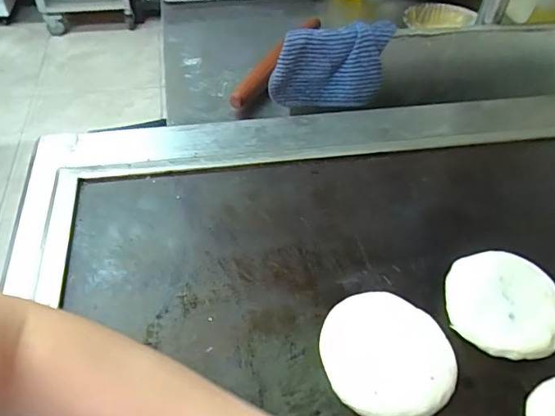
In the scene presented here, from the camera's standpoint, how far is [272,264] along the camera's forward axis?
1.681 ft

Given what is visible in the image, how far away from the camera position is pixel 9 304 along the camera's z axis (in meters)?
0.30

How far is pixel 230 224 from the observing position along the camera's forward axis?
557mm

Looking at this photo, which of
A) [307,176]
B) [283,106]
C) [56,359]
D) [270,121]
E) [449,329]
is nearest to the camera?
[56,359]

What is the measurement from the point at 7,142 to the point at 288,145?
1.95 m

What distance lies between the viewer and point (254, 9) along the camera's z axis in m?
1.16

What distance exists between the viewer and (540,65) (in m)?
0.80

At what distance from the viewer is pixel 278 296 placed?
1.602ft

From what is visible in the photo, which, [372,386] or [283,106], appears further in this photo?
[283,106]

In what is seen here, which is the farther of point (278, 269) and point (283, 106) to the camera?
point (283, 106)

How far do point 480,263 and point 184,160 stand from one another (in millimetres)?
372

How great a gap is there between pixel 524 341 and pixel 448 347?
0.07 metres

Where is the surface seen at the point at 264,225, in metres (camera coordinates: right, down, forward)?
(-0.015, 0.020, 0.554)

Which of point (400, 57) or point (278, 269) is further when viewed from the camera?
point (400, 57)

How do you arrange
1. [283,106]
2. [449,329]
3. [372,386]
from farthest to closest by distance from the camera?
[283,106], [449,329], [372,386]

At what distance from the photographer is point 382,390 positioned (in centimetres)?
40.8

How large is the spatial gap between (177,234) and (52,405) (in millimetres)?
274

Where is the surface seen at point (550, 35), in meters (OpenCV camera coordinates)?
(0.439, -0.278, 0.778)

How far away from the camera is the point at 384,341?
43.8cm

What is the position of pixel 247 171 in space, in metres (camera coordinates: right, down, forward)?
(-0.038, -0.046, 0.613)

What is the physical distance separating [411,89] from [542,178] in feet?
0.81

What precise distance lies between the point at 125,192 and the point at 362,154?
12.20 inches

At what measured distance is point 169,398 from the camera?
0.983 feet
